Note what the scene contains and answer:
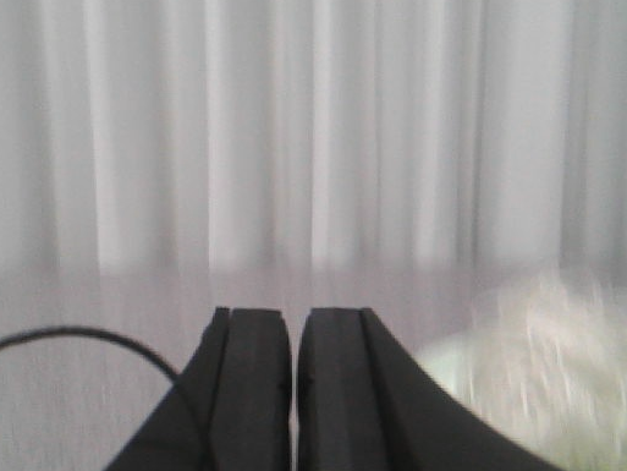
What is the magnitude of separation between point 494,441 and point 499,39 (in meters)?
0.703

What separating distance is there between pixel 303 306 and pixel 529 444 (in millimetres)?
304

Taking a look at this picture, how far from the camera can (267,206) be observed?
75.3 cm

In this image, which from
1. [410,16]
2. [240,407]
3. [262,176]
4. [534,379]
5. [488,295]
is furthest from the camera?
[262,176]

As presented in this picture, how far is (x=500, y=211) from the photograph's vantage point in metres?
0.748

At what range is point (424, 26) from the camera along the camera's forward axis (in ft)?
2.229

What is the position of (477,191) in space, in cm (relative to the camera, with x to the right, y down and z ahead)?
(20.5, -5.5, 75.7)

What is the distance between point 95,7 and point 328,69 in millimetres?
275

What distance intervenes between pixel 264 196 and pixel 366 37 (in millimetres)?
227

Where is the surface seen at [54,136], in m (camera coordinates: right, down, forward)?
(-0.319, -0.122, 0.729)

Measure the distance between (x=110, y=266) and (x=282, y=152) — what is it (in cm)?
25.5

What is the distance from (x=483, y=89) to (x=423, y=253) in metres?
0.210

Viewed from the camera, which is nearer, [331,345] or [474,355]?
[331,345]

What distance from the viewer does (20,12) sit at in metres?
0.688

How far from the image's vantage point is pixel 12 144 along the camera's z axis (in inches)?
28.20

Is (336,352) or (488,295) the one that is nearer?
(336,352)

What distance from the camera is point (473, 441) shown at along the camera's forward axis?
73 millimetres

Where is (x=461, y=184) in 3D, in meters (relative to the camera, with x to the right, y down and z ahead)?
(0.182, -0.063, 0.742)

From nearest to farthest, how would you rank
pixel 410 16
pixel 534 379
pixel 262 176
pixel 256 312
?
pixel 256 312 → pixel 534 379 → pixel 410 16 → pixel 262 176

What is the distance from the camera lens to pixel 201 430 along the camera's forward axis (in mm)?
74

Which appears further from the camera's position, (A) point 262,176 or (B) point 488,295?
(A) point 262,176

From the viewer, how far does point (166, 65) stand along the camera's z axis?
0.715 m

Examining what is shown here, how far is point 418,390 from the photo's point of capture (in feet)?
0.274
